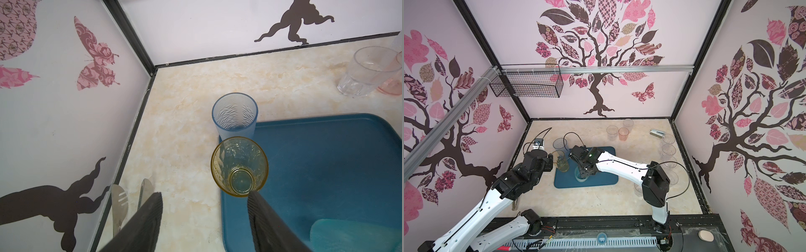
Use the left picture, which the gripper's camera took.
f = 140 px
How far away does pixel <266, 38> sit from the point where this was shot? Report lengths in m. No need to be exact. 0.53 meters
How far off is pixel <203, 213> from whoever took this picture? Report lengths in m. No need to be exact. 0.31 meters
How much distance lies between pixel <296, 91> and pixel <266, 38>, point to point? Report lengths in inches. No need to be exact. 9 inches
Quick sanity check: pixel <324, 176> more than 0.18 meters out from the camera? Yes
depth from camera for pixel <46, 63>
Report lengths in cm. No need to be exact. 31 centimeters
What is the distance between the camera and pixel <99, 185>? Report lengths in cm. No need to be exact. 40 centimeters
